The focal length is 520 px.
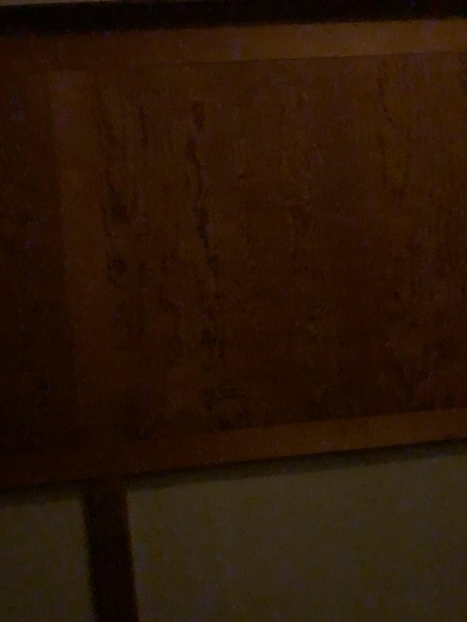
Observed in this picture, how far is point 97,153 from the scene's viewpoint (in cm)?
152

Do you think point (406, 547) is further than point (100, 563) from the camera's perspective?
Yes

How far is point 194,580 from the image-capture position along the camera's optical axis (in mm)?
1618

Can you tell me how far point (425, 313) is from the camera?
1655 mm

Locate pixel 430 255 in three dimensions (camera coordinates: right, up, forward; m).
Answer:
(0.63, 0.16, 1.65)

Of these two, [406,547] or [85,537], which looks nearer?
[85,537]

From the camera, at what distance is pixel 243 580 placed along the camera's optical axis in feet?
5.37

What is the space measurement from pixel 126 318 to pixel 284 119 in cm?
77

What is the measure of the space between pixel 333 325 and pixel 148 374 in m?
0.58

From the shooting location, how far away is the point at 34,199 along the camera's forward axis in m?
1.50

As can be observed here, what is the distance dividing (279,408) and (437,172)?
889 millimetres

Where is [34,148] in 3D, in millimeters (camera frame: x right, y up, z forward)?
(-570, 448, 1500)

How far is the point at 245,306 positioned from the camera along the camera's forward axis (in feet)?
5.20

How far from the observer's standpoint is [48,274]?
1517 mm

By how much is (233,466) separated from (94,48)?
1.31 meters

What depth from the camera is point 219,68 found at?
156 cm

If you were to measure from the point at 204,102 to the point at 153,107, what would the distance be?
0.50ft

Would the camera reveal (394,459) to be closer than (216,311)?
No

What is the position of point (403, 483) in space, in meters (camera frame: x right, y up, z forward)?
(0.55, -0.58, 1.68)

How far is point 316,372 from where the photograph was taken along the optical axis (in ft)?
5.30

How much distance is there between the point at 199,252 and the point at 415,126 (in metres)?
0.78
